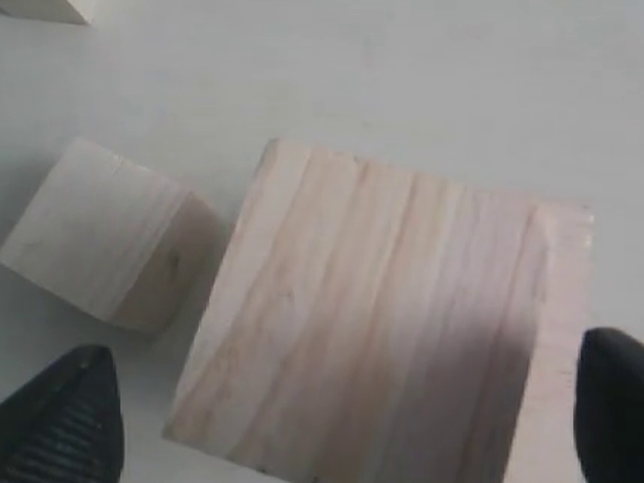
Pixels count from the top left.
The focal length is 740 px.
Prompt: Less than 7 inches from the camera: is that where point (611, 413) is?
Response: Yes.

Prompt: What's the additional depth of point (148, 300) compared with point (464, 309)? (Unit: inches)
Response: 4.7 inches.

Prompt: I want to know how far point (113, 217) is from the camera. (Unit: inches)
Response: 9.8 inches.

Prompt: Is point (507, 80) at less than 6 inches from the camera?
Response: No.

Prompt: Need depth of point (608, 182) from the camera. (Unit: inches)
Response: 10.9 inches.

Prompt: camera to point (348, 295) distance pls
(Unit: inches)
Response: 5.6 inches.

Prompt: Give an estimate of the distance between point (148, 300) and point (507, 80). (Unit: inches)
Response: 6.3 inches.

